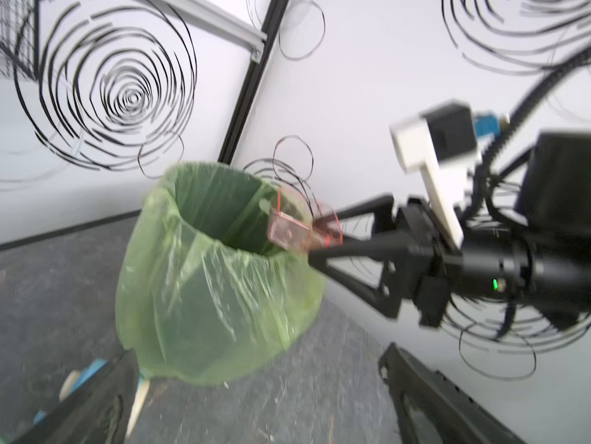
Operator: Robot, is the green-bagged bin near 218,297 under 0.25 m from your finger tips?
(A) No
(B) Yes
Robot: (B) Yes
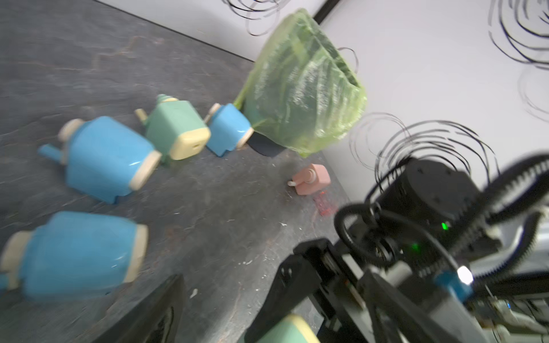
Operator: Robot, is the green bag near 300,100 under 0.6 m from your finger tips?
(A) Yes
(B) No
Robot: (A) Yes
